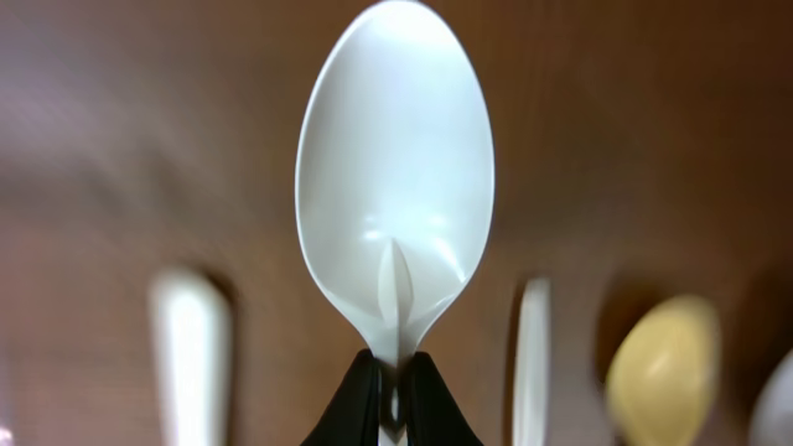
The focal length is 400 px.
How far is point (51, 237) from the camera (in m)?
0.138
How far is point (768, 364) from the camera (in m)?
0.143
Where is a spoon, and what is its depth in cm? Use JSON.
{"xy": [191, 311], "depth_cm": 14.0}
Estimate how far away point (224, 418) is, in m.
0.147
